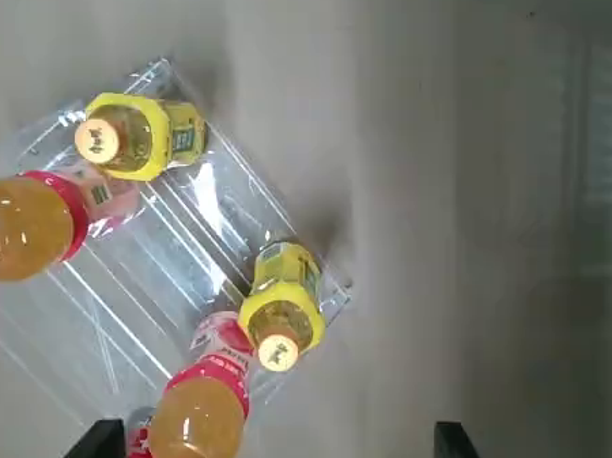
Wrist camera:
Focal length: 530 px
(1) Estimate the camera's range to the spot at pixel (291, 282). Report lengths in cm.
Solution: 42.4
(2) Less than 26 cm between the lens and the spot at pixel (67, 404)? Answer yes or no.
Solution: No.
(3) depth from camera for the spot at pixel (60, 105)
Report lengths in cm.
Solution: 54.7
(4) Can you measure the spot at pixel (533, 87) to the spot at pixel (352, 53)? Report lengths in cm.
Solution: 18.8
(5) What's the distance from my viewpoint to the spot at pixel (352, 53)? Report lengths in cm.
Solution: 53.6
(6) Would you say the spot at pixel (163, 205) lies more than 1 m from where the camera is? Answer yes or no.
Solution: No.
